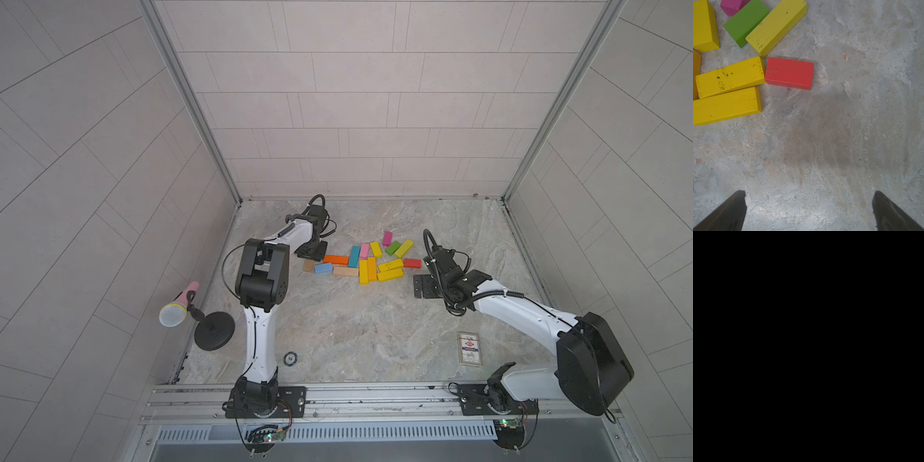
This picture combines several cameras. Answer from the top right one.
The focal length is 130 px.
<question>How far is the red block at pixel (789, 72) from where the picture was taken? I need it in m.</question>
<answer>0.167 meters.</answer>
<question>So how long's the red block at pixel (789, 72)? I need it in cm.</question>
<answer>6.1 centimeters.</answer>
